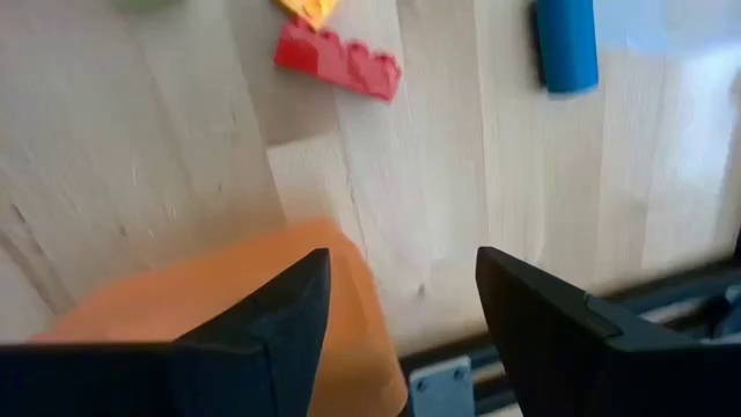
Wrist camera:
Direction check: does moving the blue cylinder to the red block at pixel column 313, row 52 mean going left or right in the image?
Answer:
left
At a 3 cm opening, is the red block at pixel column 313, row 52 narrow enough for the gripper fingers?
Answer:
yep
